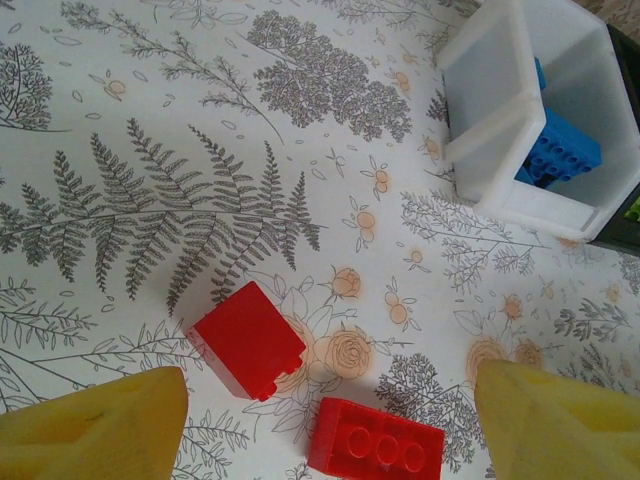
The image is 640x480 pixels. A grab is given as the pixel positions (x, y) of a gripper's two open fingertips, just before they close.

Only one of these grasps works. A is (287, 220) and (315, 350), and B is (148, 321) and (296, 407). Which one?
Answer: B

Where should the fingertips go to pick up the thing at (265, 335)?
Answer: [[193, 388], [282, 308]]

